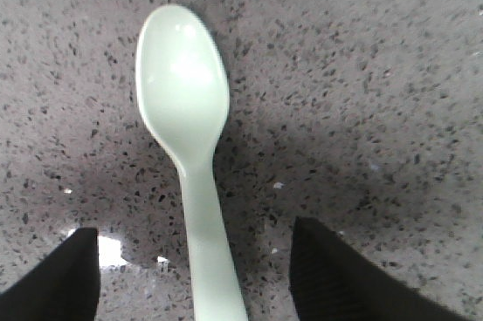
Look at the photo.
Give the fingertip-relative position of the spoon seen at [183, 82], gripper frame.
About 0.3 cm left, 3.5 cm up and 5.2 cm forward.
